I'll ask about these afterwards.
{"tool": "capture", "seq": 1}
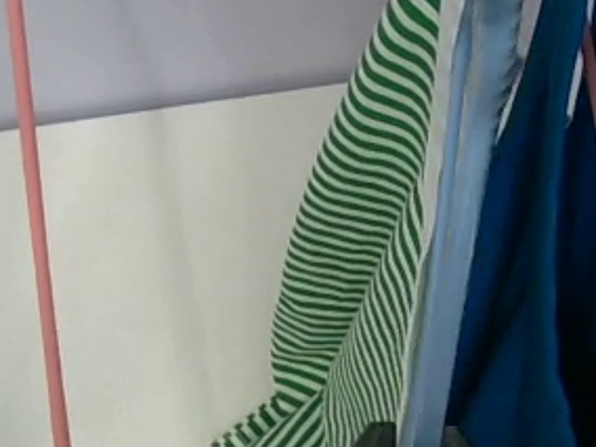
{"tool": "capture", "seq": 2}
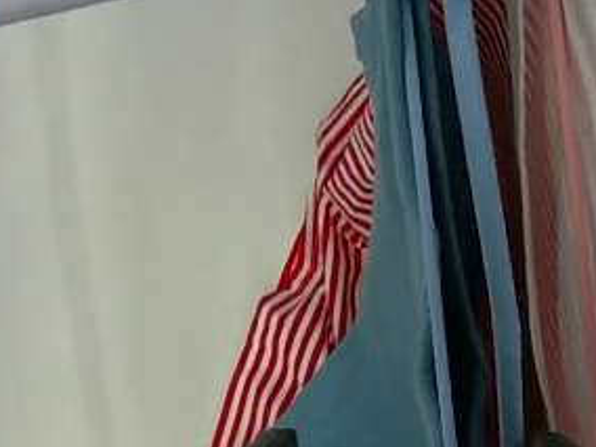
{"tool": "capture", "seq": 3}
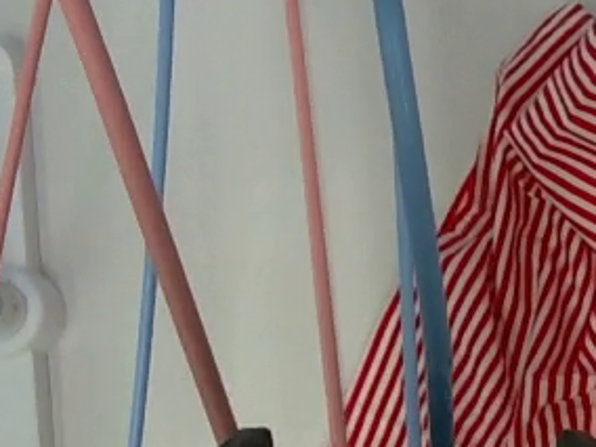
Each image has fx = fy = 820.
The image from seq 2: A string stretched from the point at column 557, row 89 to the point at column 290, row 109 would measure 366 millimeters.
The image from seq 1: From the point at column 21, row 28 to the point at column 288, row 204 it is 194 millimeters.
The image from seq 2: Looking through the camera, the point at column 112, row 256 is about 576 millimeters away.
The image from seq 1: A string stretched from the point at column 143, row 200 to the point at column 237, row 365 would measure 139 millimeters.
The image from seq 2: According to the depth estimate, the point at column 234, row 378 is 531 millimeters from the camera.
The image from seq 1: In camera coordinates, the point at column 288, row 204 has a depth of 587 millimeters.
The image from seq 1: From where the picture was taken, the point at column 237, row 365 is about 539 millimeters away.
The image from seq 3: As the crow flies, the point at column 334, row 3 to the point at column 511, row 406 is 293 millimeters.
